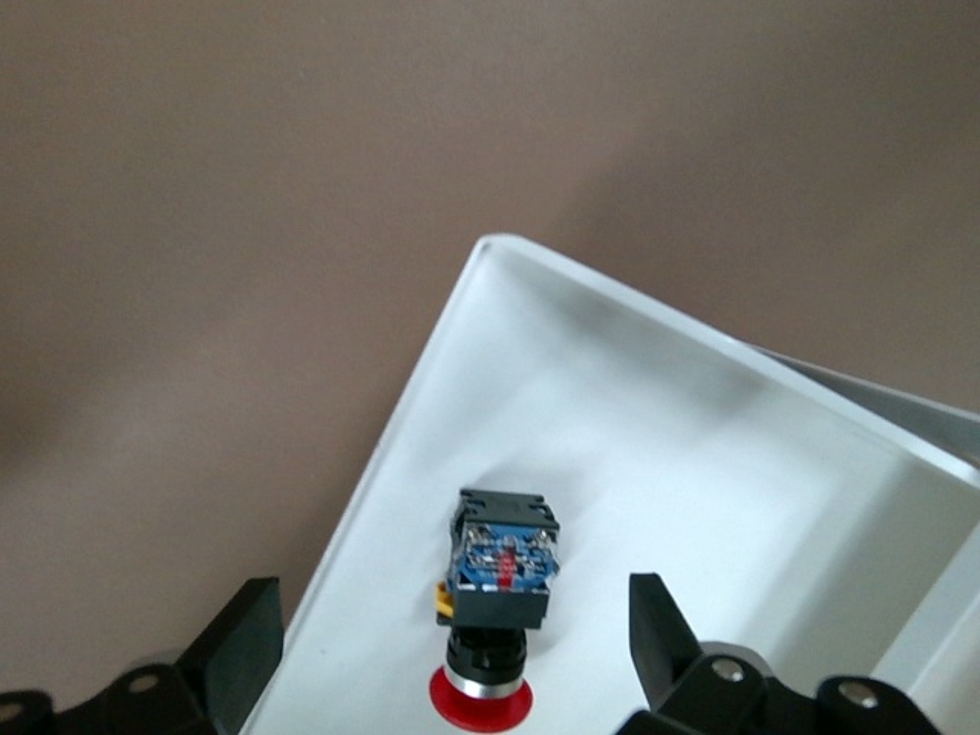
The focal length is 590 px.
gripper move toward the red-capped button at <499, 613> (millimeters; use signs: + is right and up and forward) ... (13, -27, 34)
